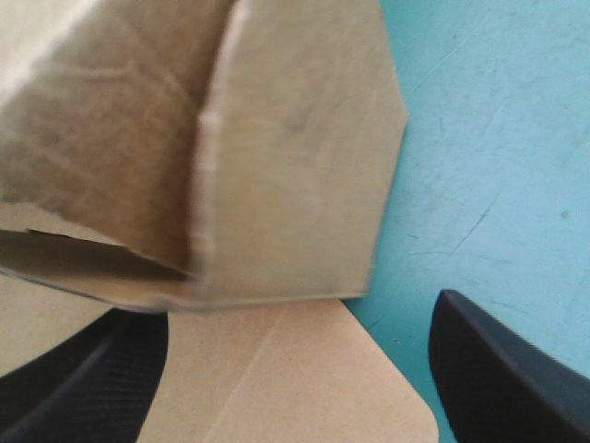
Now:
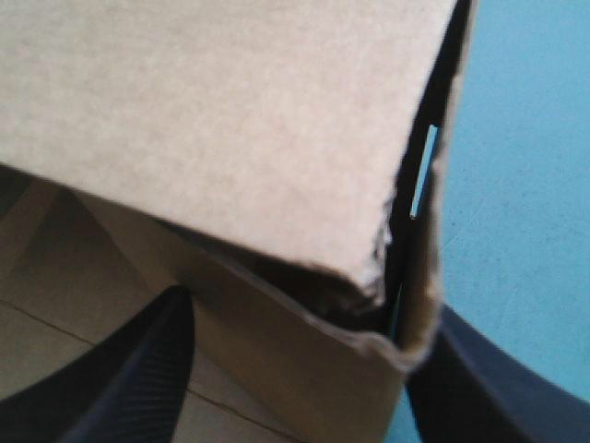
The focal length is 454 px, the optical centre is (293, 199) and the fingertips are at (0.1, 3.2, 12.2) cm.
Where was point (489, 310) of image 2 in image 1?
[476, 120]
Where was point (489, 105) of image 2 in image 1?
out of view
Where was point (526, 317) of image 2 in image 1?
[513, 126]
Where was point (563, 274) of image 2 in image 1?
[560, 83]
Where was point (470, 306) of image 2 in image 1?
[458, 117]
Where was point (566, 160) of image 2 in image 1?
out of view
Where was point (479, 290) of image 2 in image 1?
[470, 101]
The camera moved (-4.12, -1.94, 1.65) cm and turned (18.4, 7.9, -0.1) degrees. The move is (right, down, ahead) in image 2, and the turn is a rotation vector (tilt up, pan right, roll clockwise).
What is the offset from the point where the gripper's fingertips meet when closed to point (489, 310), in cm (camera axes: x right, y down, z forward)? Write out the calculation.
In image 1: (476, 120)
Lens distortion: small
Without the rotation = (476, 120) rotated by (-18.4, -7.9, 0.1) degrees = (406, 268)
Shift in x = 406 - 489 = -83 px
Pixels from centre = 406 - 293 = 113 px
Depth = (focal length · move right - pixels from centre · move ahead) / shift = (454 · (-4.12) - 113 · 1.65) / (-83) = (-1870.48 - 186.45) / (-83) = -2056.93 / (-83) = 24.8 cm
Right of the camera = (x - centre x) · depth / focal length = (489 - 293) · 24.8 / 454 = 10.7 cm
Down from the camera = (y - centre y) · depth / focal length = (310 - 199) · 24.8 / 454 = 6.1 cm
Offset = (right, down, depth) - fingertips = (10.7, 6.1, 24.8) - (0.1, 3.2, 12.2) = (10.6, 2.9, 12.6) cm
If I closed now, would that point be between the fingertips? no
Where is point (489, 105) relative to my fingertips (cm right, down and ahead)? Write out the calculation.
In image 1: out of view, so can't triangulate
Estimated depth ≈ 31.7 cm
Right of the camera = (x - centre x) · depth / focal length = (489 - 293) · 31.7 / 454 = 13.7 cm
Down from the camera = (y - centre y) · depth / focal length = (105 - 199) · 31.7 / 454 = -6.6 cm
Offset = (right, down, depth) - fingertips = (13.7, -6.6, 31.7) - (0.1, 3.2, 12.2) = (13.6, -9.8, 19.5) cm
If I closed now, would that point be between the fingertips? no
